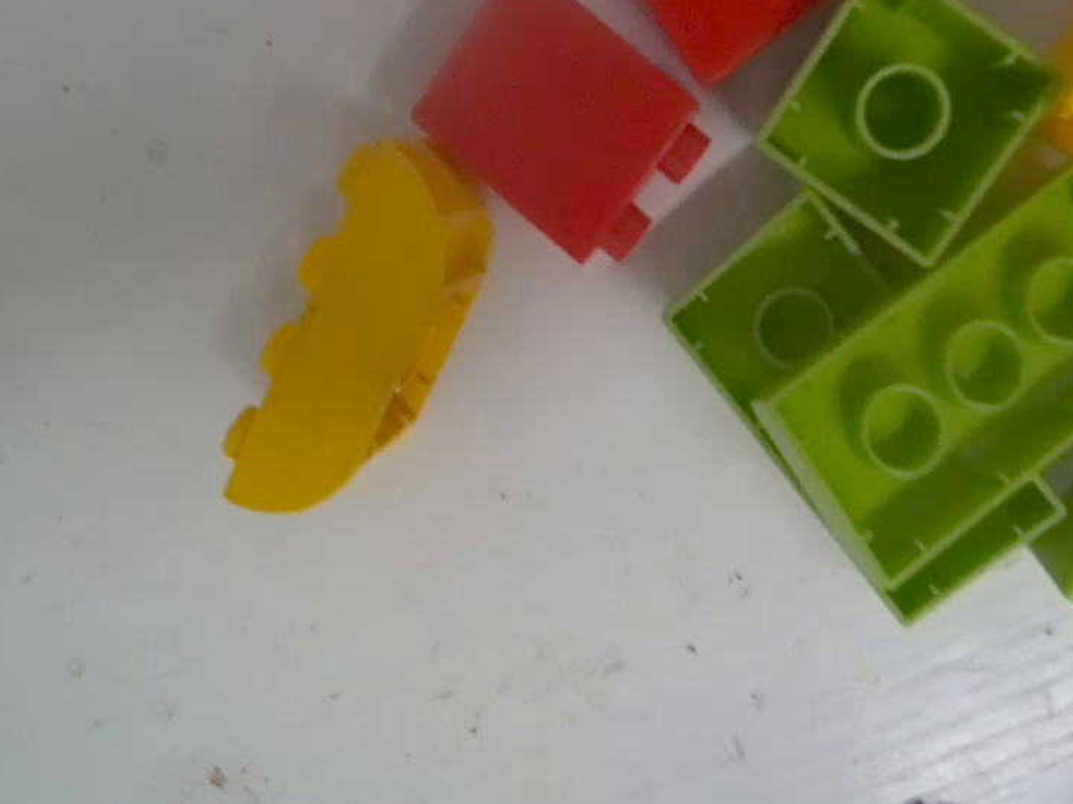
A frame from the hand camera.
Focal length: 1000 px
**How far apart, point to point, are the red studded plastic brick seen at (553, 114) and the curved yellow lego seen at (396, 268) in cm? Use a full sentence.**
The Euclidean distance from the red studded plastic brick seen at (553, 114) to the curved yellow lego seen at (396, 268) measures 3.5 centimetres.

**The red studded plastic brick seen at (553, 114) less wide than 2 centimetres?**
no

